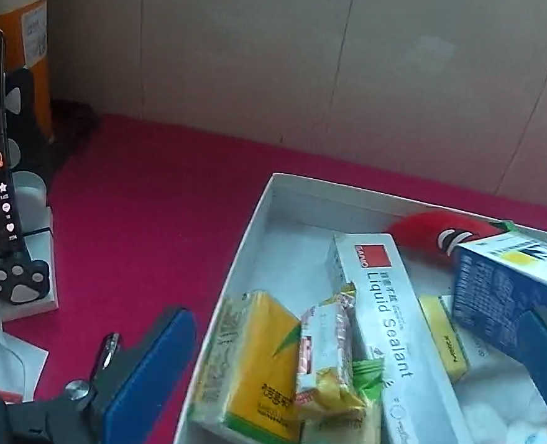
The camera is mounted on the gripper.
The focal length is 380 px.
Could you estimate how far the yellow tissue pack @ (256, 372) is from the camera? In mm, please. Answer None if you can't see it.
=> 169
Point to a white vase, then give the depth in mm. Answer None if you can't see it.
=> None
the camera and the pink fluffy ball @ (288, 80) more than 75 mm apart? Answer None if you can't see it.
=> None
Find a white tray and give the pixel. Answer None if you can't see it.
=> (250, 248)
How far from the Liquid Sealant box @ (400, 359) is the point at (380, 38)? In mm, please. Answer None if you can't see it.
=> 259
